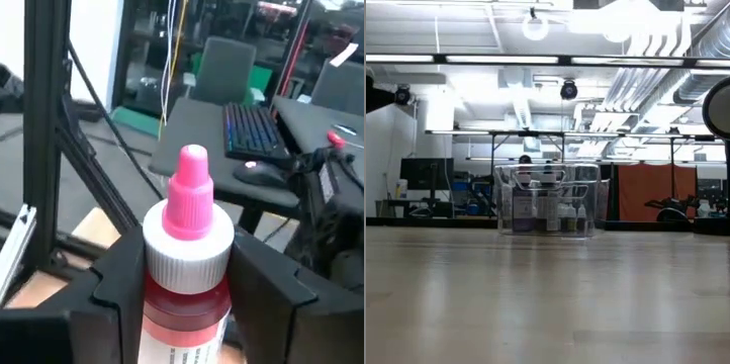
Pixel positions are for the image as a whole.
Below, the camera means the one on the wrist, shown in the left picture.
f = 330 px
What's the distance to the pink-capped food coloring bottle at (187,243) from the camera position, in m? ~0.091 metres
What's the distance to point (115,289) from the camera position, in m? ~0.064 metres
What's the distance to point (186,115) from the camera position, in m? ~1.015 metres
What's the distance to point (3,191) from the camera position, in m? ~1.863 metres
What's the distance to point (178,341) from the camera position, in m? ~0.102 metres
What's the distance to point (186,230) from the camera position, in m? ~0.089 metres
